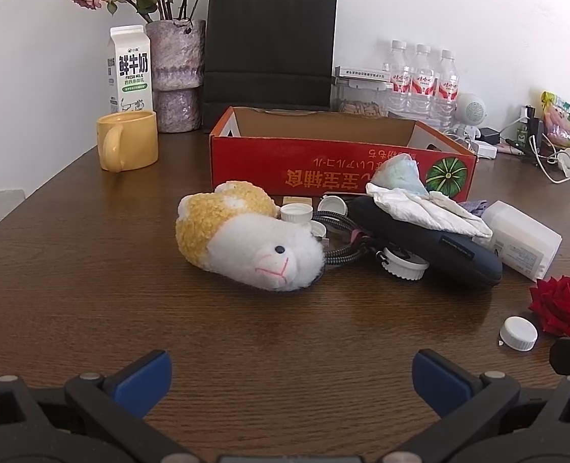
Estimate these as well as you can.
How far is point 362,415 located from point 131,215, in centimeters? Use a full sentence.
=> The distance from point 362,415 to point 131,215 is 31.6cm.
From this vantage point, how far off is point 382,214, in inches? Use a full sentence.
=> The camera sees point 382,214 at a depth of 11.8in.
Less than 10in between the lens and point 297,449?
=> yes
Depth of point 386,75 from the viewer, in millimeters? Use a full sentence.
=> The distance from the camera to point 386,75 is 647mm.
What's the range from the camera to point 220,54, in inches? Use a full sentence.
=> The depth of point 220,54 is 26.8in.
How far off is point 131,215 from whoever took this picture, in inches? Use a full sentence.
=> Point 131,215 appears at a camera distance of 15.3in.
